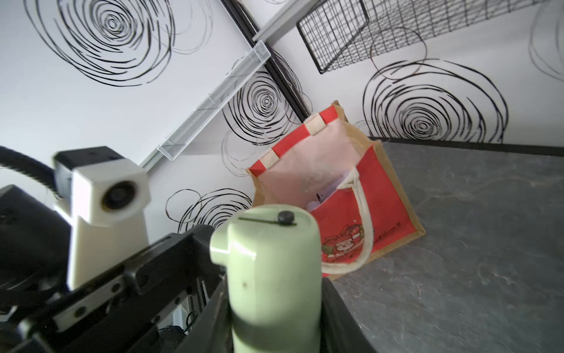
Prompt: For this image, is pixel column 158, row 27 less than 1000mm away from the camera? Yes or no?
Response: yes

Prompt: Is pixel column 445, row 254 more in the foreground than pixel column 168, row 69? Yes or no?
Response: yes

Prompt: What is the distance between the camera and pixel column 354, row 264? Measure in mm. Digits only.
Response: 297

Prompt: From where this photo was taken, how far away is pixel column 164, row 189? Measure in mm. Digits only.
Response: 673

